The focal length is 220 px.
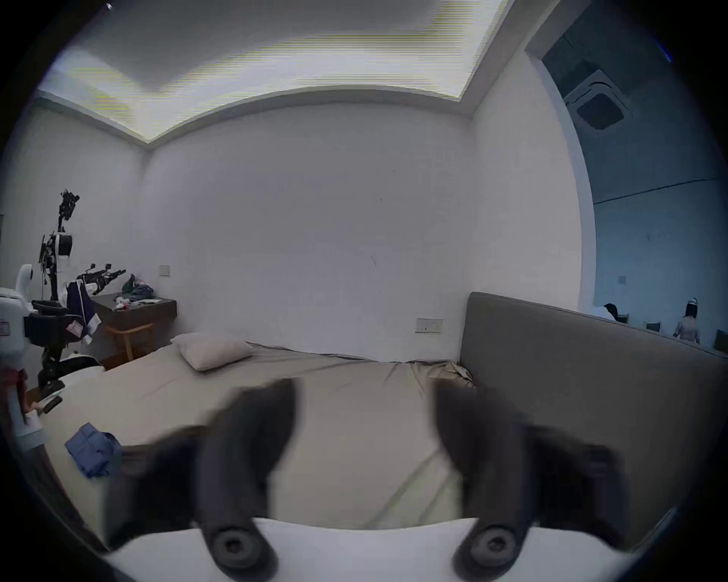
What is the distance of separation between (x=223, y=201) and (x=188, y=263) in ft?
1.889

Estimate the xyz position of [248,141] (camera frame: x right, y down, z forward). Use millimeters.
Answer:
(-899, -1169, 1258)

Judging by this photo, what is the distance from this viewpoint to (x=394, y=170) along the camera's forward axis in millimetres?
1263

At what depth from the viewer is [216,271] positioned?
135.5 cm

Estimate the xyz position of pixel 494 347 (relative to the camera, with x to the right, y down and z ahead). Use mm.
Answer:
(648, 277, 924)

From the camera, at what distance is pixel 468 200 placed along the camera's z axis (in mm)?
1263

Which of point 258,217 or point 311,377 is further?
point 258,217

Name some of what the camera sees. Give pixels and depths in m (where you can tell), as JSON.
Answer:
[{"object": "beige bed sheet", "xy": [354, 393], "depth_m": 0.943}, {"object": "crumpled blue garment", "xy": [93, 452]}]

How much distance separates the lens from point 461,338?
135.1cm

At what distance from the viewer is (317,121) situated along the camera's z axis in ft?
4.055

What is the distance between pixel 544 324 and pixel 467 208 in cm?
95.5

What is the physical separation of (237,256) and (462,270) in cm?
153.2

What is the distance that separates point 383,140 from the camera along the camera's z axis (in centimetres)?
124.2

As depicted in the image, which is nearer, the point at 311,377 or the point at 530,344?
the point at 530,344

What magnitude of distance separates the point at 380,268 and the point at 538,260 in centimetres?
88.3

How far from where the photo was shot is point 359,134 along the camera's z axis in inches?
48.91

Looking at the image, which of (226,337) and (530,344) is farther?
(226,337)

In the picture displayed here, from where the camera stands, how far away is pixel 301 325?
4.506 ft
